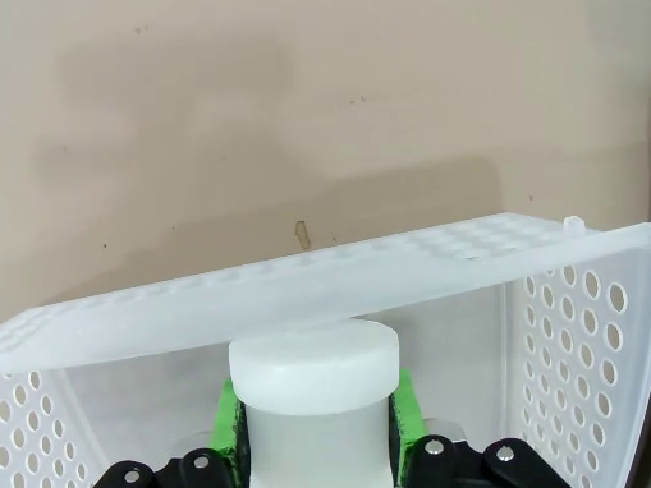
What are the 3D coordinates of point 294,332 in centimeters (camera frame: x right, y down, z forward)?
(-0.8, 2.4, 12.6)

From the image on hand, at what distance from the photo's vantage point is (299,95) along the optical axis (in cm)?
14.8

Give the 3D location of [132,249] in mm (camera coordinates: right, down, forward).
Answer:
(-69, 1, 156)

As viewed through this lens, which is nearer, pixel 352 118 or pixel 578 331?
pixel 578 331

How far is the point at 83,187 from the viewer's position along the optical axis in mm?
149

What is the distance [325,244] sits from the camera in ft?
0.528

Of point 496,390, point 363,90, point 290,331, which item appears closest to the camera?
point 290,331

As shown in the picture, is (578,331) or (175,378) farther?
(175,378)

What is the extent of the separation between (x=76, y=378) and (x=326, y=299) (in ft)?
0.444

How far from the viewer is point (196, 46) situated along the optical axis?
14.1cm

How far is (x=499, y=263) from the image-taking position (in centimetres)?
8.6

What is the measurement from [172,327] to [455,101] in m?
0.120

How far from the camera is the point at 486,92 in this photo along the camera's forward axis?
0.502 feet

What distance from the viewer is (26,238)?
15.0cm

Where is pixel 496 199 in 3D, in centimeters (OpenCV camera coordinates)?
(6.3, -1.7, 16.3)

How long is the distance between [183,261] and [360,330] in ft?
0.229

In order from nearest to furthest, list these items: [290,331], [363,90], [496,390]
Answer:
[290,331]
[363,90]
[496,390]

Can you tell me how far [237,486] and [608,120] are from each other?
0.183 m

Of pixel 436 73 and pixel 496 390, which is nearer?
pixel 436 73

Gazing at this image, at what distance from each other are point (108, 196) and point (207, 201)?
36mm

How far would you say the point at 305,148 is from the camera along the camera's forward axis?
0.502 ft

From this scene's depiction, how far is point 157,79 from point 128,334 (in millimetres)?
94

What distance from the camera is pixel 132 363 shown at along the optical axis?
165mm
